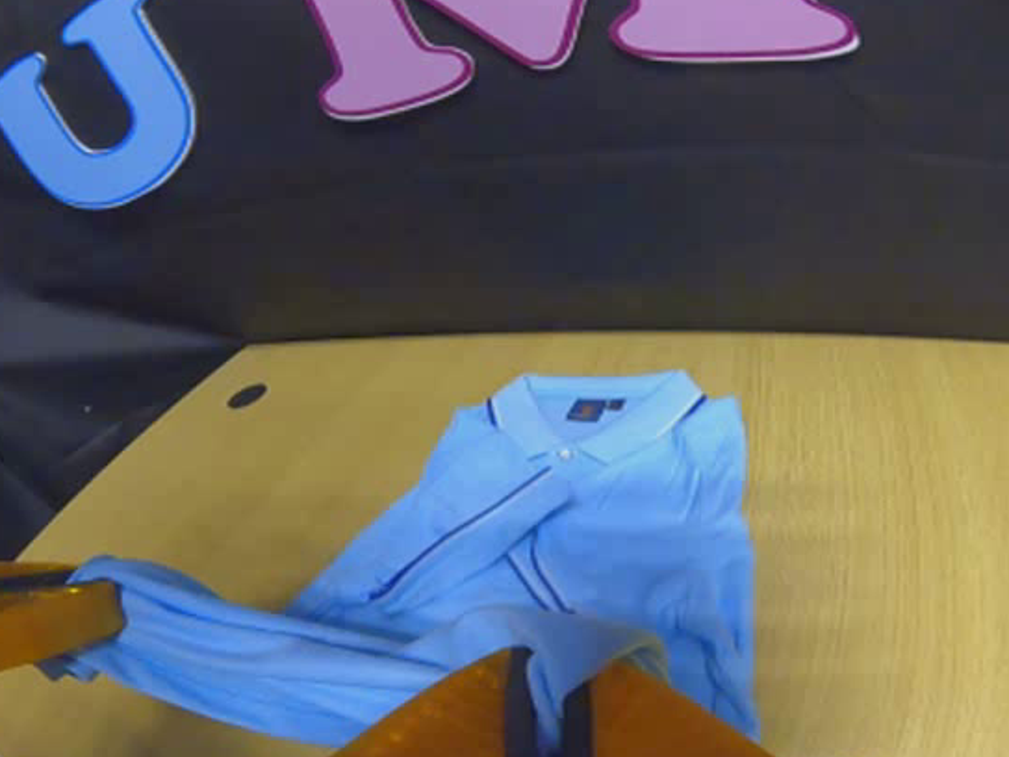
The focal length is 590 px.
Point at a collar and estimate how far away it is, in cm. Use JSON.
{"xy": [664, 394], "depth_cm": 47.9}
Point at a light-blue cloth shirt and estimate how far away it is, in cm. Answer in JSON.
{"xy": [559, 548], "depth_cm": 37.8}
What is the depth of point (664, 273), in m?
0.50
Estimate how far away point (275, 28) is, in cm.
33.6
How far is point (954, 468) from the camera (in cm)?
35.7
